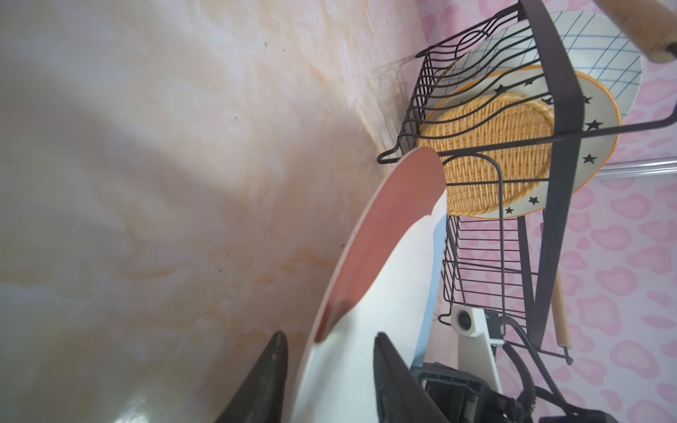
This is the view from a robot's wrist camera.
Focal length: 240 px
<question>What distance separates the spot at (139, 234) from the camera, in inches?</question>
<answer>Measured from the camera, the spot at (139, 234) is 3.5 inches away.</answer>
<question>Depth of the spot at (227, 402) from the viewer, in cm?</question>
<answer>The distance from the camera to the spot at (227, 402) is 11.3 centimetres.</answer>
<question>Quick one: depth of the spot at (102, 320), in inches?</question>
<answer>The estimated depth of the spot at (102, 320) from the camera is 3.2 inches.</answer>
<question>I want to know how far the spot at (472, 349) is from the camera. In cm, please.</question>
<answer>Seen from the camera, the spot at (472, 349) lies at a depth of 28.0 centimetres.</answer>
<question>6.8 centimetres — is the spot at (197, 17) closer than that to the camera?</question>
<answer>Nope</answer>
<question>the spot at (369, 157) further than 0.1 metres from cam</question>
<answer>Yep</answer>
